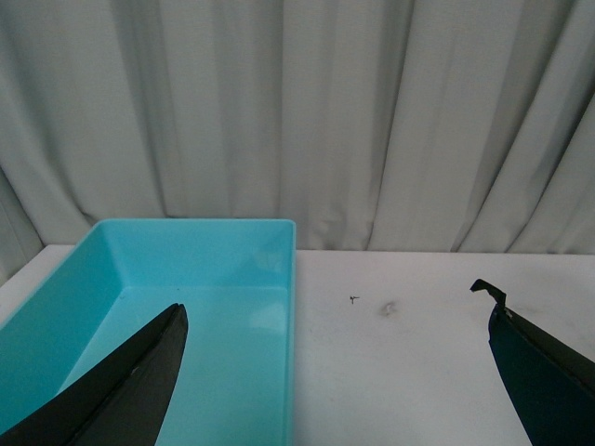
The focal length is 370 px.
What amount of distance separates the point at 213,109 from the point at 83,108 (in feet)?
0.519

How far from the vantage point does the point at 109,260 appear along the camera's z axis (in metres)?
0.461

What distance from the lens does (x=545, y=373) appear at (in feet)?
0.261

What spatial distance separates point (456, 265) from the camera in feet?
1.803

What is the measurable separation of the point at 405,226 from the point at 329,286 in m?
0.144

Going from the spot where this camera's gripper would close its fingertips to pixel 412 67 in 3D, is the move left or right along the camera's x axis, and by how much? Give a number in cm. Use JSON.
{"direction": "right", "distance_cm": 11.6}

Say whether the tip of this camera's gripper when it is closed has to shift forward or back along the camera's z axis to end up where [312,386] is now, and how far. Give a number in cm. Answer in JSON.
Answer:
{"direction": "forward", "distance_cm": 27.2}

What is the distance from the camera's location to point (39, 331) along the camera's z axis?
0.344 meters

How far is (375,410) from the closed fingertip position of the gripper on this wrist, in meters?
0.302

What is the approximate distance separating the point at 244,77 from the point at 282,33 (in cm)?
6.2

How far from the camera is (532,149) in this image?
0.459 metres

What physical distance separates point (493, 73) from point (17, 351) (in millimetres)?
544

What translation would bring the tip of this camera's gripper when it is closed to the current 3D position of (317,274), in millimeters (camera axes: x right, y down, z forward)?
(20, 44, 425)

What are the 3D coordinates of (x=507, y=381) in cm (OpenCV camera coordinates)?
(5.2, 3.8, 9.2)

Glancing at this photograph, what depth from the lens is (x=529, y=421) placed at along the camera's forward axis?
85 millimetres

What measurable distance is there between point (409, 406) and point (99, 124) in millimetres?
466

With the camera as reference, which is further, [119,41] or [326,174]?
[326,174]

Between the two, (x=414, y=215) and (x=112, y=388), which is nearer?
(x=112, y=388)

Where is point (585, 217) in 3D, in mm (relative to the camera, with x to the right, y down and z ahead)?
(411, -15, 524)

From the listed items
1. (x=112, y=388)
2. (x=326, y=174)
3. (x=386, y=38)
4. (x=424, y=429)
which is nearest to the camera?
(x=112, y=388)

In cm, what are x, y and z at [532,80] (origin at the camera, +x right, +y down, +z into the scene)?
(27.3, -17.2, 42.7)

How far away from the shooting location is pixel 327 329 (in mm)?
438

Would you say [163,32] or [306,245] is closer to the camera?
[163,32]

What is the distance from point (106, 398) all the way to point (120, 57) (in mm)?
429

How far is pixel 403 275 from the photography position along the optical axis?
0.528 metres

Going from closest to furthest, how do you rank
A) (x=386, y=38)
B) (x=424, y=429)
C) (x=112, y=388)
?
(x=112, y=388) < (x=424, y=429) < (x=386, y=38)

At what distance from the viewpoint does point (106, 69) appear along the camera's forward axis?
1.342 feet
